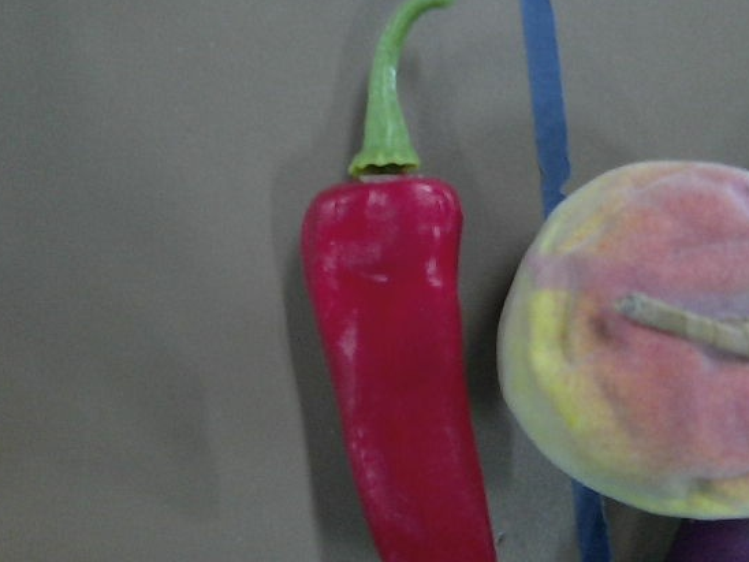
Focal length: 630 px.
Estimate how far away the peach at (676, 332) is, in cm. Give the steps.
Real size ≈ 7.4 cm
Opposite edges: (667, 514), (686, 162)
Size in pixels = √((686 − 667)² + (514 − 162)²) = 353 px
Depth = focal length × real size / size in pixels = 630 × 7.4 / 353 = 13.2 cm
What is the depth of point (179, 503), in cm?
17.4
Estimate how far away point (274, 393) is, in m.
0.177
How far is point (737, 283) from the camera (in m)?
0.126
